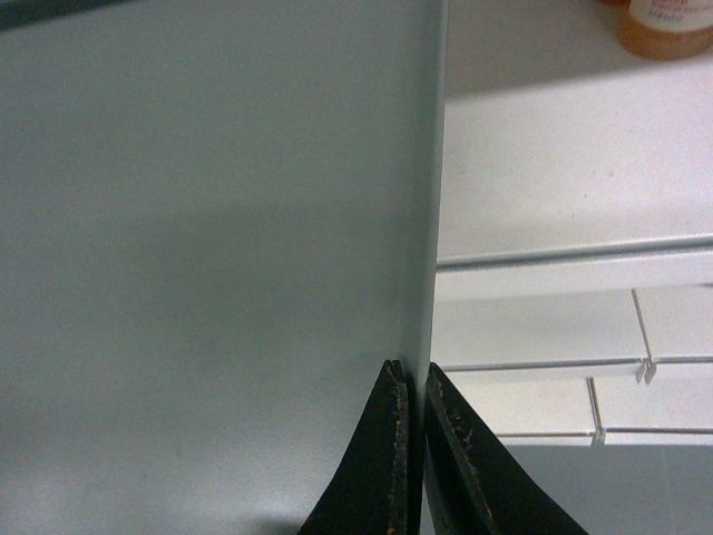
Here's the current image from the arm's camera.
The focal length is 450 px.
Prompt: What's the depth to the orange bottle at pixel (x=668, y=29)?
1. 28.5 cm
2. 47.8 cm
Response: 1.

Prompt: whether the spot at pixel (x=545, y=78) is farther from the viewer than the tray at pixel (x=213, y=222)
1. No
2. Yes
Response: 2.

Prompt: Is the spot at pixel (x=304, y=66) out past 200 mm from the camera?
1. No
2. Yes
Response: 1.

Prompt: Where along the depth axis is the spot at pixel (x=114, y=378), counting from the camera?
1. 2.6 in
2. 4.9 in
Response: 2.

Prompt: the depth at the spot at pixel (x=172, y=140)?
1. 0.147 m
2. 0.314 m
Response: 1.

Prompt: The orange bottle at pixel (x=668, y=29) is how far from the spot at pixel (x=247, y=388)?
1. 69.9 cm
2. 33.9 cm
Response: 2.

